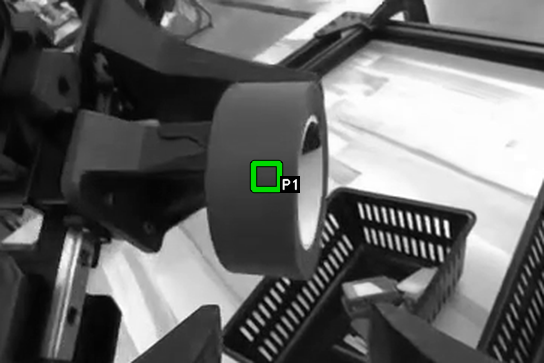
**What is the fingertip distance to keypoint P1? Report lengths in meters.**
The distance from the fingertips to keypoint P1 is 0.044 metres.

